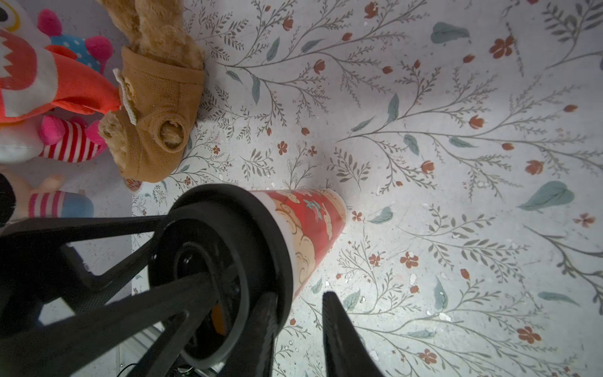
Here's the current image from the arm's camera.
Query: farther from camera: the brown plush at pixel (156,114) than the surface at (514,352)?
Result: yep
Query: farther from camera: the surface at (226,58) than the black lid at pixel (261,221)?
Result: yep
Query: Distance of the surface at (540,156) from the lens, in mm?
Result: 178 mm
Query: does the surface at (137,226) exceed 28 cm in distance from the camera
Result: nope
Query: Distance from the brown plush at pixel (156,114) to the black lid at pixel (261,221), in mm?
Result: 282 mm
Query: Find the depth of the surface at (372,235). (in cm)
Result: 24.4 cm
